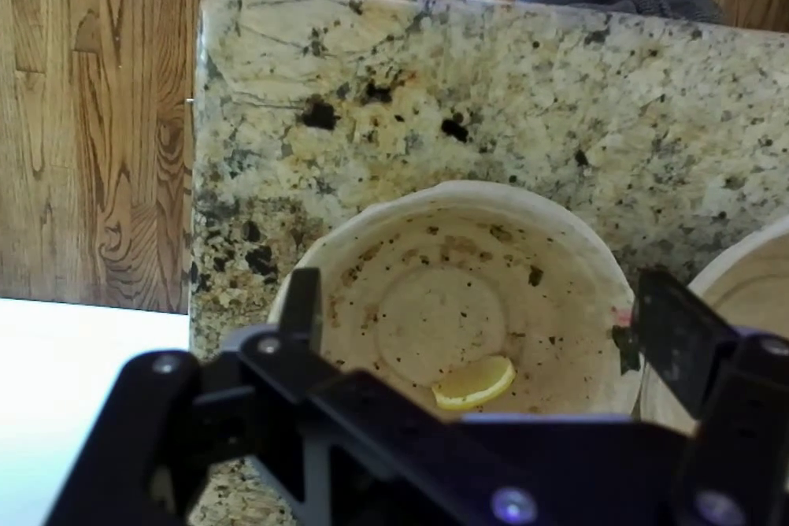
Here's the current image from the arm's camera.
What does the lemon wedge measure lengthwise in millimeters?
Answer:
Estimated 52 mm.
How much jaw opening does the lemon wedge require in millimeters?
Answer:
Looks like 25 mm.
